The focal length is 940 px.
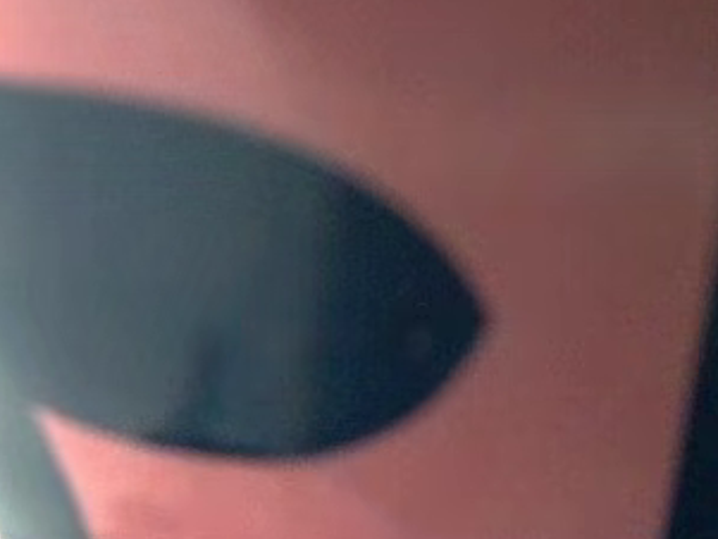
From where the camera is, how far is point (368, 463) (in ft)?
0.14

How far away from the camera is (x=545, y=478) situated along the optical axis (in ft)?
0.14

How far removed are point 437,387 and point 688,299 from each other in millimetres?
11

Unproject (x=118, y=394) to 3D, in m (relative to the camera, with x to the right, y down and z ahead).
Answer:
(-0.011, 0.006, 0.045)

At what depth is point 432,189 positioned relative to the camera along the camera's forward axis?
3.6 cm

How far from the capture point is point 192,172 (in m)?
0.04

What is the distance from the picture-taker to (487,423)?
1.58 inches

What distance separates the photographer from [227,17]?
0.110 feet

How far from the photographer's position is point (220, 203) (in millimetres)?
37

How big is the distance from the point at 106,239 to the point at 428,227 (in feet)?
0.04

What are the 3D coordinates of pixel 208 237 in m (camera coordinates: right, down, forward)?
(-0.006, -0.001, 0.037)

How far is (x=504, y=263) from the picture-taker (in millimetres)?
36

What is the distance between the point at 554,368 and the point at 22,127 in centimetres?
2.4

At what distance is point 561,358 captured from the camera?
0.126 ft

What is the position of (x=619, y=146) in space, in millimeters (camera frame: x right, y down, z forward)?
(10, -4, 35)
